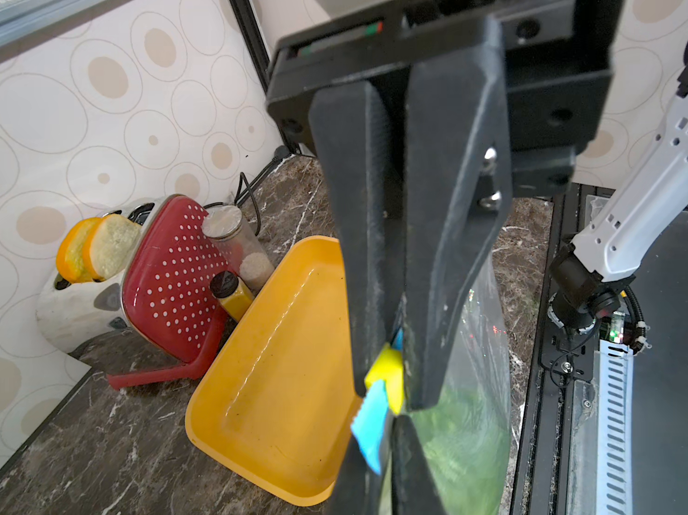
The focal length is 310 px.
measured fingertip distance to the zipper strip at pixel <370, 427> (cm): 2.6
